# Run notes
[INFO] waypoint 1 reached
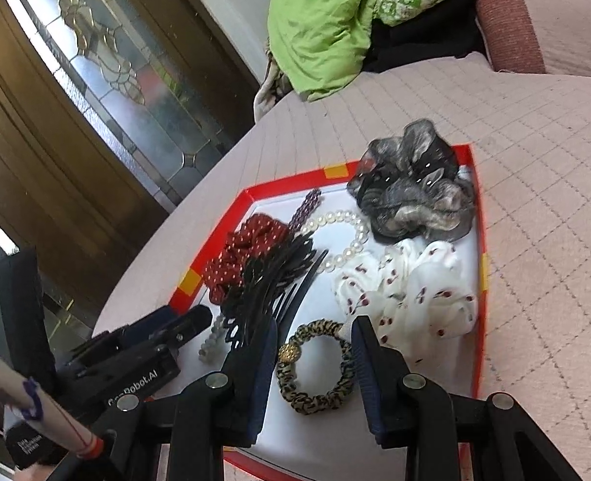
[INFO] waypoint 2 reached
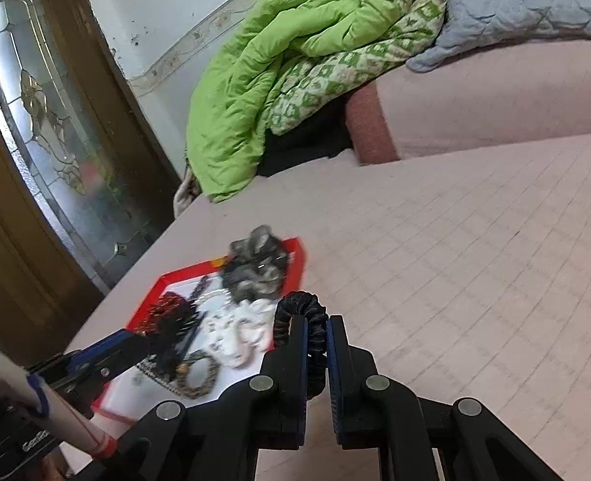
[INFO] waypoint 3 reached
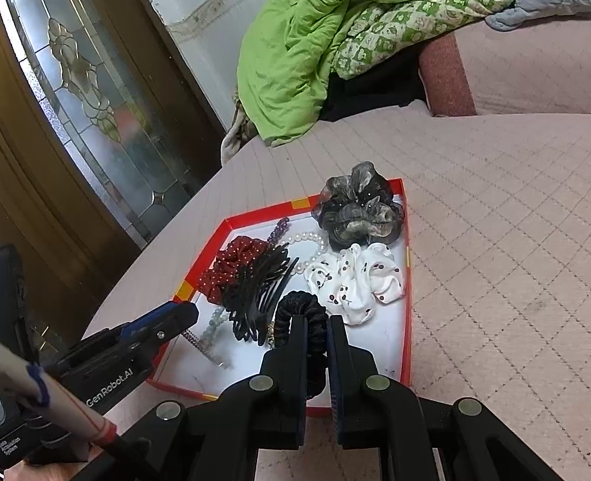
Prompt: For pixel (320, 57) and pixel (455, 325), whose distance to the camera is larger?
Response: pixel (320, 57)

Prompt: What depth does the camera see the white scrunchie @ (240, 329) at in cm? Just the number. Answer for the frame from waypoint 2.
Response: 25.9

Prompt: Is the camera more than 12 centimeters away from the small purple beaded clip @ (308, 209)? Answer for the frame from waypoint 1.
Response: Yes.

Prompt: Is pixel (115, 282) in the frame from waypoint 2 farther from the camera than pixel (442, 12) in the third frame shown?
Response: Yes.

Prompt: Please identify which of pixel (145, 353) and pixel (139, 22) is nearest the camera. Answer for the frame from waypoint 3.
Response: pixel (145, 353)

